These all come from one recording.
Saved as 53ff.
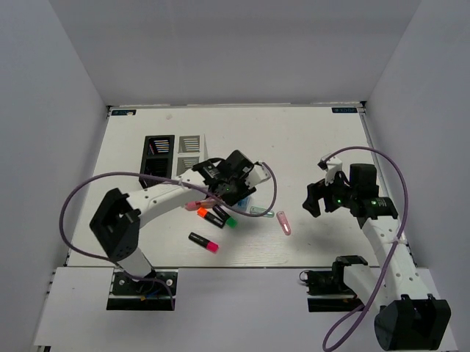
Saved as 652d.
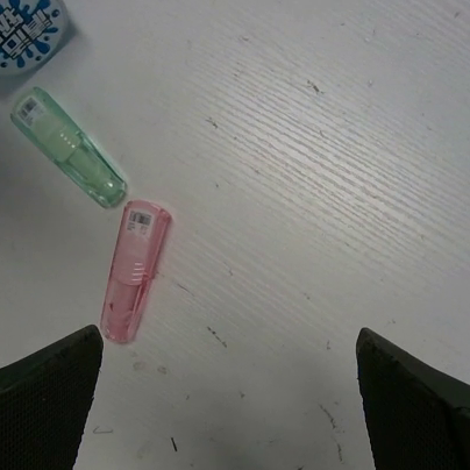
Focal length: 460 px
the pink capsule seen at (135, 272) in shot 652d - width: 0.026 metres
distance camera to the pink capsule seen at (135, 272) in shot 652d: 0.264 metres
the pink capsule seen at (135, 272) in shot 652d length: 0.085 metres
